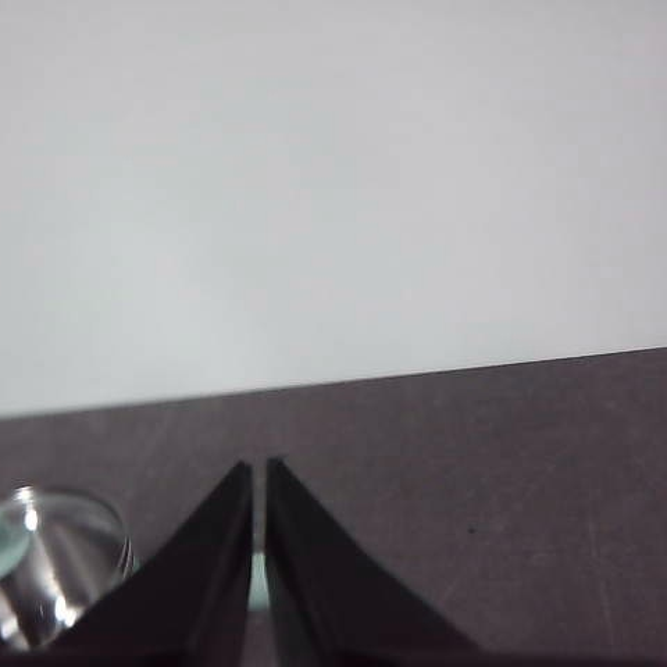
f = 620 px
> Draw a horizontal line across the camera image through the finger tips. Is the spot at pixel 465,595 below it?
Yes.
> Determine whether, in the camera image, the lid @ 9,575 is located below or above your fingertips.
The lid @ 9,575 appears below the fingertips in the camera image.
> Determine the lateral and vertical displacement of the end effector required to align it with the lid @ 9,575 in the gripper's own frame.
It's 6.0 in to the left and 8.2 in down in the gripper's frame.
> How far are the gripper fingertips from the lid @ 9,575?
Close to 12.8 in.
